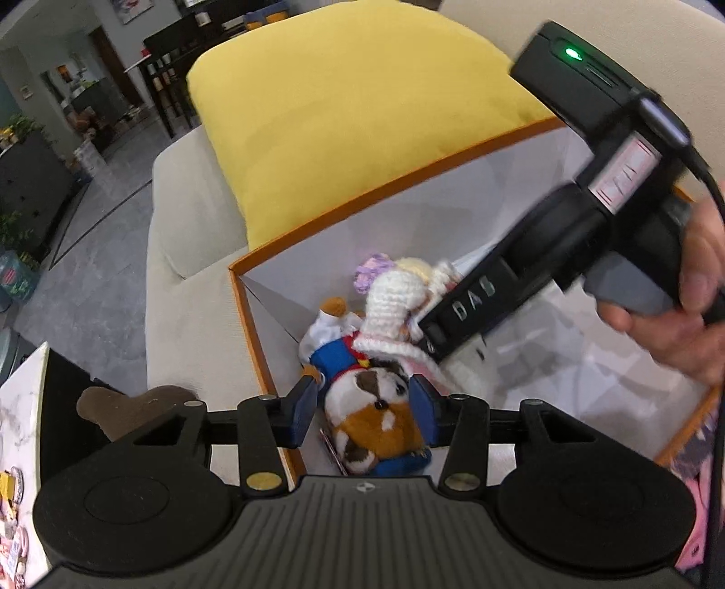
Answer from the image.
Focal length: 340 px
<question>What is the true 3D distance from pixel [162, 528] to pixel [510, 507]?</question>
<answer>61 mm</answer>
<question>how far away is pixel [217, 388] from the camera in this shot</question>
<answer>280 mm</answer>
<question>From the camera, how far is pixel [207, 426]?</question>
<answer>86 mm</answer>
